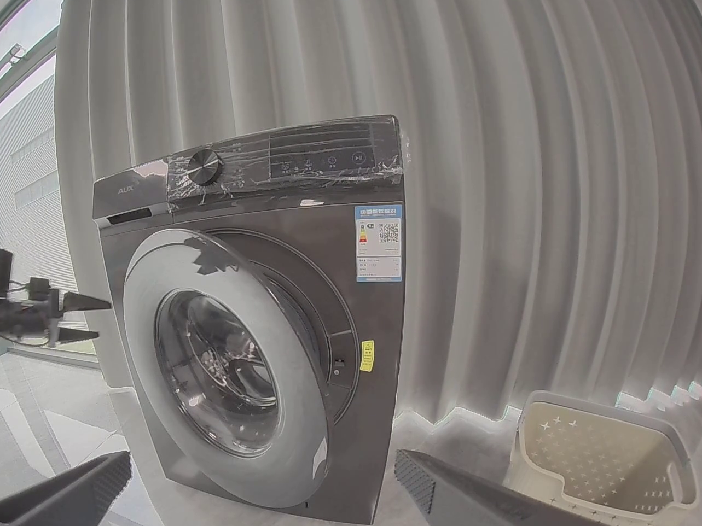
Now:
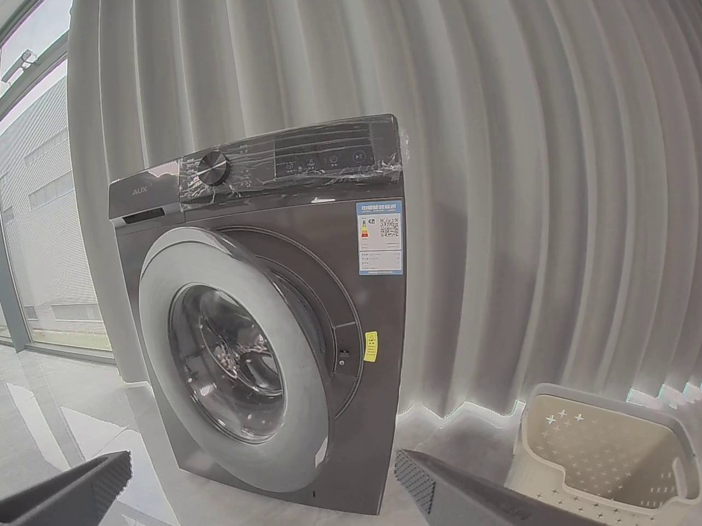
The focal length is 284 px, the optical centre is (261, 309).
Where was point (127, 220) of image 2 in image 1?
[111, 220]
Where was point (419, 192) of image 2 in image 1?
[415, 197]
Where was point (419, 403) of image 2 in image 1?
[410, 409]
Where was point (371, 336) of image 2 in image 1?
[368, 345]
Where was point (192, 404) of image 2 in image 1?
[180, 415]
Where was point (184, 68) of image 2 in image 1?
[175, 65]
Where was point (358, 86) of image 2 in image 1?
[352, 88]
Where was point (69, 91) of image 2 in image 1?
[57, 87]
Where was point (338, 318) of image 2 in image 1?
[334, 326]
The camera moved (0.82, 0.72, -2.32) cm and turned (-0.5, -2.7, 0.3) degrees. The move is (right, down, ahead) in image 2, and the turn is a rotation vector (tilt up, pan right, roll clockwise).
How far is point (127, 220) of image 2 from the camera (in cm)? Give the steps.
In image 1: (111, 220)
Lens distortion: too large to triangulate
Depth ~ 55.9 cm
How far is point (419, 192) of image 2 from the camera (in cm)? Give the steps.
In image 1: (415, 197)
Lens distortion: too large to triangulate
Depth ~ 72.6 cm
